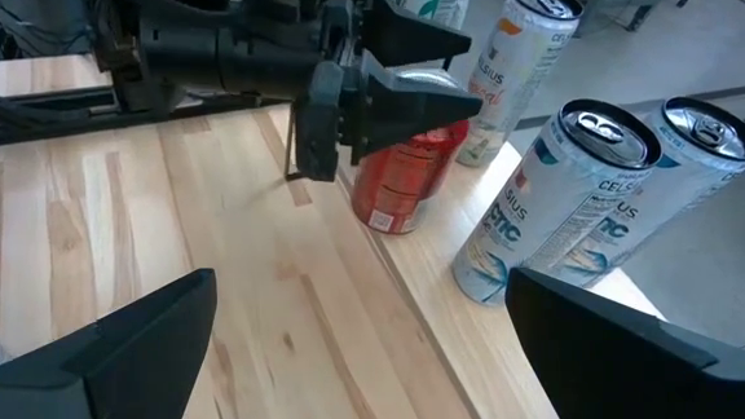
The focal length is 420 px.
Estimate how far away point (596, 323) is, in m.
0.077
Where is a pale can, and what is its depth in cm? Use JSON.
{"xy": [594, 154], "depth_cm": 20.7}
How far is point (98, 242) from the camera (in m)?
0.473
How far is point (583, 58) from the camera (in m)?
2.640
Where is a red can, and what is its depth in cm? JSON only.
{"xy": [401, 175], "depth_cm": 29.6}
